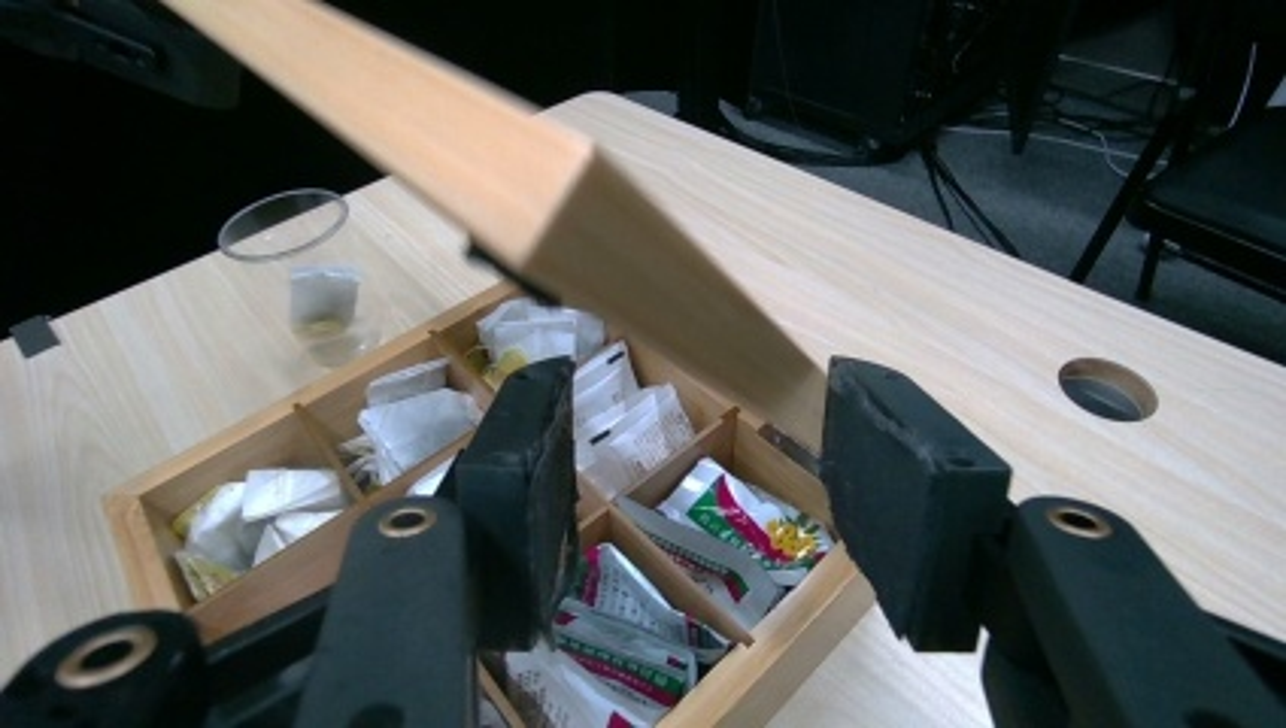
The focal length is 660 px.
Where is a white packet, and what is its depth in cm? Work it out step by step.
Location: (283, 489)
Edge pixels: (244, 497), (341, 486)
Span in pixels = sqrt((341 - 244)^2 + (497 - 486)^2) = 98 px
Actual span: about 4.2 cm
Distance from the camera = focal length * actual span / span in pixels = 660 * 4.2 / 98 = 28.3 cm
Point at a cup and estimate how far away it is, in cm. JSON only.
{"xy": [283, 235], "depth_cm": 38.3}
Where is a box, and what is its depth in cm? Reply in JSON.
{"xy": [292, 432], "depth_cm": 29.7}
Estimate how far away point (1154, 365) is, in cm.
38.6
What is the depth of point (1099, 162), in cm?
173.3
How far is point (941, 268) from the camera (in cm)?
46.1
